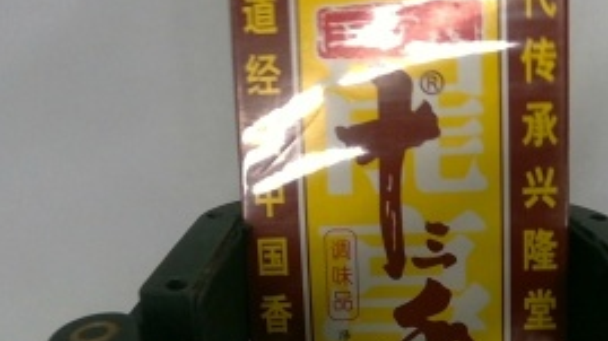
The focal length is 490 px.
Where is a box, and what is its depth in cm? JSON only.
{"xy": [398, 32], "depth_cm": 7.6}
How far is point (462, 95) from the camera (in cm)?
7.7
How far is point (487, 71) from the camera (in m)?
0.076
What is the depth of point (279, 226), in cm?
8.1
